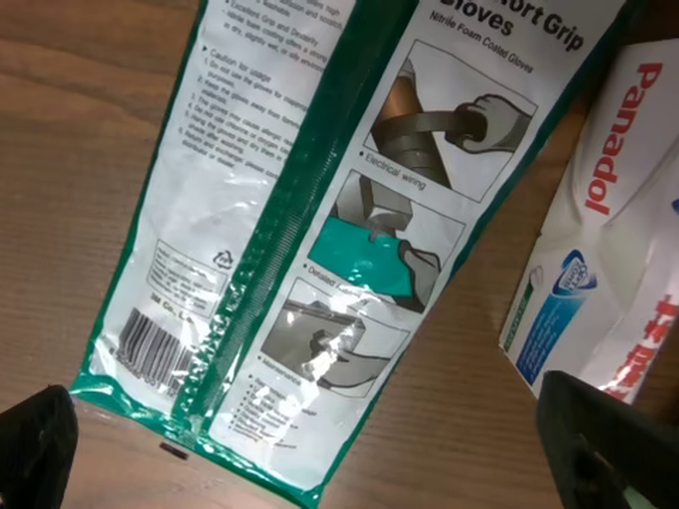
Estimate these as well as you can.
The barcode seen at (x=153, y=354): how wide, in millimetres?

Approximately 36 mm.

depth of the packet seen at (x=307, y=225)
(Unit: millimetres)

Somewhere near 179 mm.

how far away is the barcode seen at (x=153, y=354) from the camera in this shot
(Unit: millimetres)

Close to 210 mm.

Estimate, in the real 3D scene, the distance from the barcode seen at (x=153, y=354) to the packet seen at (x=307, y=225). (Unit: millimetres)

My estimate is 96 mm.

